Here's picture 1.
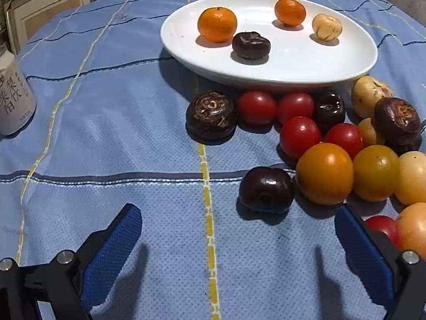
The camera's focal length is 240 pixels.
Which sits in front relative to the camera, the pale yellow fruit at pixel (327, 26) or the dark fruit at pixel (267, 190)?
the dark fruit

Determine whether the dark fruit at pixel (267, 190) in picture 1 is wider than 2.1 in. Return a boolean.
false

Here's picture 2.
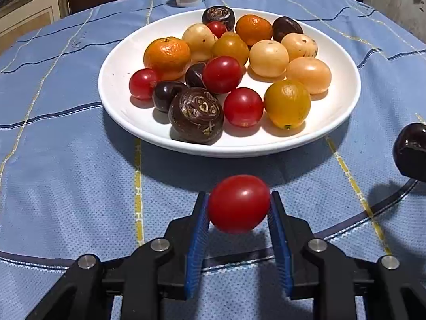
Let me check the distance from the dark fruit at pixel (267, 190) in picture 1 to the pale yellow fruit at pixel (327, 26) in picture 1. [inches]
about 9.3 in

